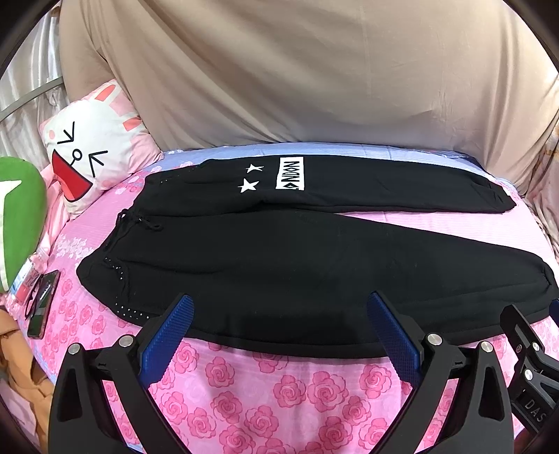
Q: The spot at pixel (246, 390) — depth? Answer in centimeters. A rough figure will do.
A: 16
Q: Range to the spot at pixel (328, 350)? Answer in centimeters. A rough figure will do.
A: 18
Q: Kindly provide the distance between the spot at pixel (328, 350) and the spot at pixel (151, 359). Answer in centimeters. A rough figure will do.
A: 17
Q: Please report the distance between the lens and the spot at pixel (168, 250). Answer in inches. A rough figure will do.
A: 11
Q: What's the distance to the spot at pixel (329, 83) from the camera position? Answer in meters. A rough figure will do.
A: 0.36
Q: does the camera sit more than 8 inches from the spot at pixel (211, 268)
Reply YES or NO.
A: YES.
